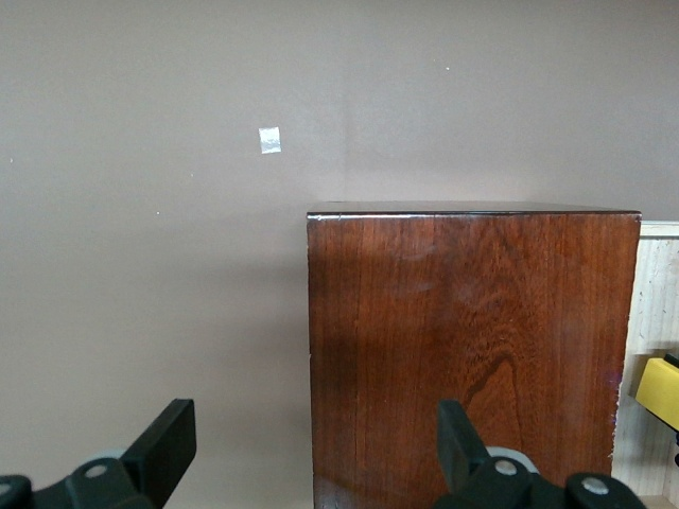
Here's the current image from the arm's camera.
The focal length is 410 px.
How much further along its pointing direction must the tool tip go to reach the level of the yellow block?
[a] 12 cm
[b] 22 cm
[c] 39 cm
b
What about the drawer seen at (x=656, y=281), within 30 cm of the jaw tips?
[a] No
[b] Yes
a
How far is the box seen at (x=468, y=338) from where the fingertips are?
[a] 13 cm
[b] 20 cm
b
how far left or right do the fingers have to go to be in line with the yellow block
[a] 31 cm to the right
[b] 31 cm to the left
a
